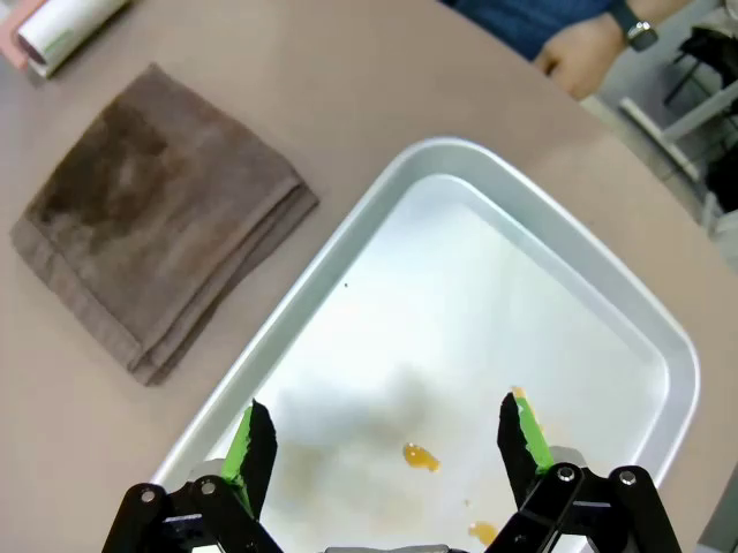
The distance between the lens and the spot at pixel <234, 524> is 8.2 centimeters.
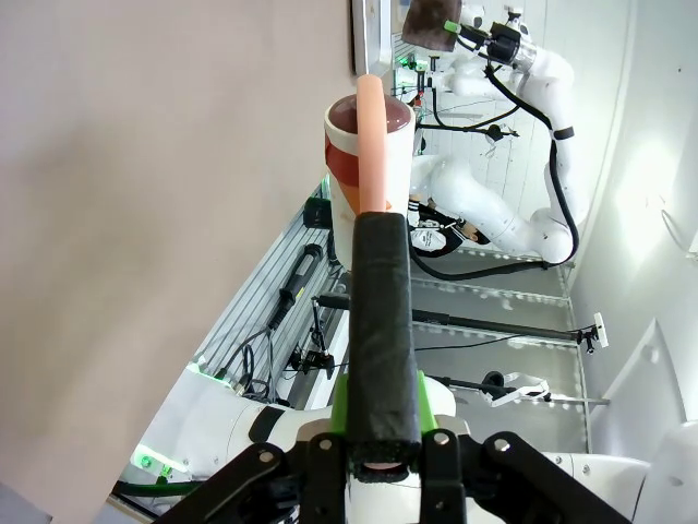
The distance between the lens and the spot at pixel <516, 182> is 384.8 centimeters.
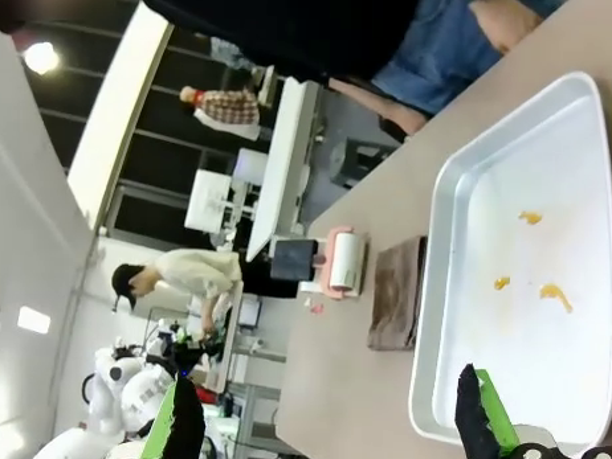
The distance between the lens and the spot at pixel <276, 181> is 228.1 centimeters.
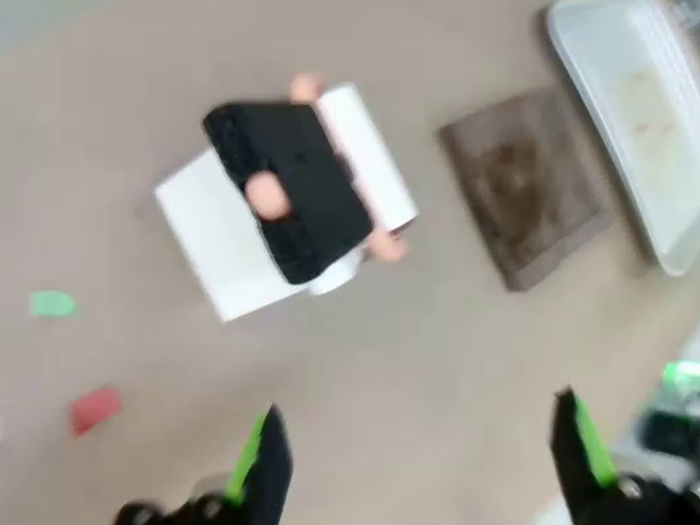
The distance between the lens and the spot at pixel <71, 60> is 28.9 centimeters.
